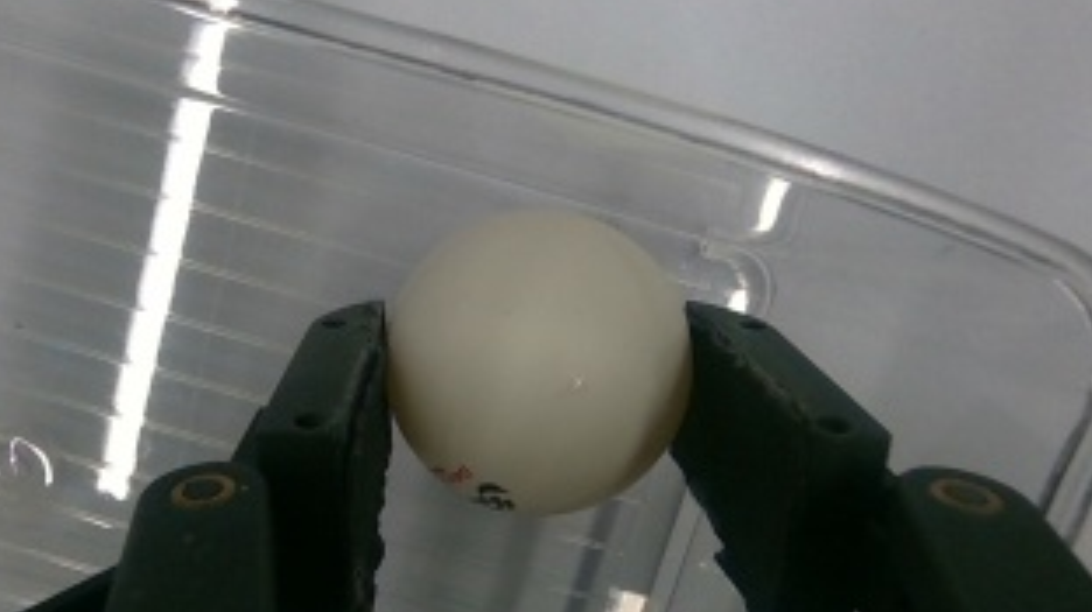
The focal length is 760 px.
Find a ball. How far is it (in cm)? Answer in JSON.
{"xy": [540, 358], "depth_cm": 7.5}
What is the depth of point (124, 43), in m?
0.136
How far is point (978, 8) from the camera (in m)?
0.133
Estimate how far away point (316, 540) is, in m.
0.070
